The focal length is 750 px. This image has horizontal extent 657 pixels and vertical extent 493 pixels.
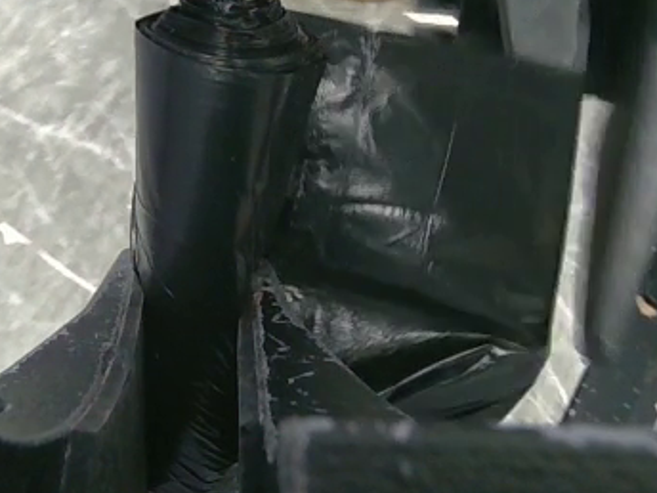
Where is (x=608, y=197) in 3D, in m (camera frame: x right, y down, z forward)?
(0.056, -0.010, 0.159)

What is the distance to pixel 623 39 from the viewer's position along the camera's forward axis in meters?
0.160

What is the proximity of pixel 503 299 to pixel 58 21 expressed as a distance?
1.797ft

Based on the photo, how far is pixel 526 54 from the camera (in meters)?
0.147

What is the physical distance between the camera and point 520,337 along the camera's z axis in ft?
0.510

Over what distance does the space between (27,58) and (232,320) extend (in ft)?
1.787

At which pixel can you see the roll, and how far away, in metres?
(201, 218), 0.106 metres

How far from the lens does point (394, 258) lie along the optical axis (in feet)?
0.477

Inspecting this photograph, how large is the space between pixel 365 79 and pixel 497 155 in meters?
0.030

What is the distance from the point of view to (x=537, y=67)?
14.6 cm

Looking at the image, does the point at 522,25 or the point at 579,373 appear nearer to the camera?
the point at 522,25

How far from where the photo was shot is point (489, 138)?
0.146 meters

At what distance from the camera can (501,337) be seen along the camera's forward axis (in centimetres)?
15.4

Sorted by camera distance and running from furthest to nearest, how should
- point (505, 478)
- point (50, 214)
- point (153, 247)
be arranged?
point (50, 214) > point (153, 247) > point (505, 478)

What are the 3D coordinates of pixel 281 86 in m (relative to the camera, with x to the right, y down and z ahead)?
(-0.006, -0.021, 0.098)

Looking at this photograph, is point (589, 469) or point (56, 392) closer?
point (589, 469)

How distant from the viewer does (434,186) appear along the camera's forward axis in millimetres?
144

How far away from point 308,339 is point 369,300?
47 mm
